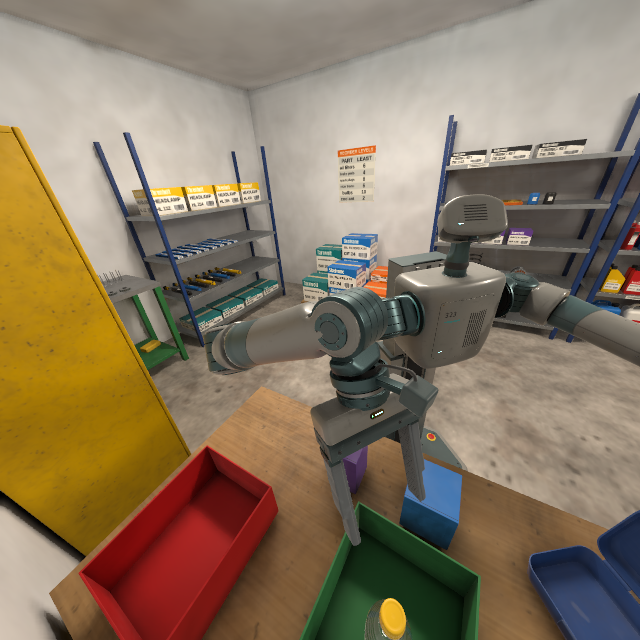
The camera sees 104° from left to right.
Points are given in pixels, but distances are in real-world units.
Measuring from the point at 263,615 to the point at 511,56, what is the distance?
3700mm

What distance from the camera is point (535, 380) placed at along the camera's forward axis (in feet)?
6.818

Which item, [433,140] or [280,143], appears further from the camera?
[280,143]

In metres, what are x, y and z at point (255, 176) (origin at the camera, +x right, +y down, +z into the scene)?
(-0.976, -2.172, 3.752)

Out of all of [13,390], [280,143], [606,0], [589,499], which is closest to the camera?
[13,390]

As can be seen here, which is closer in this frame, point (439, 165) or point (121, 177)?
point (121, 177)

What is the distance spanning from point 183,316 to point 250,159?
2.462m

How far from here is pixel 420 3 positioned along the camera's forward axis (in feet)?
6.174

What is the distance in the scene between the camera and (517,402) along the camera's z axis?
1897 millimetres

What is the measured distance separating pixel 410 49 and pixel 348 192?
4.532 feet

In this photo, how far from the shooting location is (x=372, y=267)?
3295mm

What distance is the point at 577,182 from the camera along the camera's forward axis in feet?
7.423

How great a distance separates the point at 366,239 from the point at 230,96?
253.2 cm

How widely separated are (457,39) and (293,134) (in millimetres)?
1926

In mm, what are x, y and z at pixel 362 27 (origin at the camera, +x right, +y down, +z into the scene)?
(365, -2509, 2126)

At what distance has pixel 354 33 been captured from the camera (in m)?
2.205

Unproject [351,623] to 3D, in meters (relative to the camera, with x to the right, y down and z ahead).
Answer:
(0.056, 0.543, 0.443)

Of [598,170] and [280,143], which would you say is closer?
[598,170]

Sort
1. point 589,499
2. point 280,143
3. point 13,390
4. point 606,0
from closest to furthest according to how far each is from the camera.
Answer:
point 13,390
point 589,499
point 606,0
point 280,143

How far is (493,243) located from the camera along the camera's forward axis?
8.030ft

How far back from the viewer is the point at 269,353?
0.338m

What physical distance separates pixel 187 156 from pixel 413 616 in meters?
3.799

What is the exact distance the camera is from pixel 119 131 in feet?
7.500
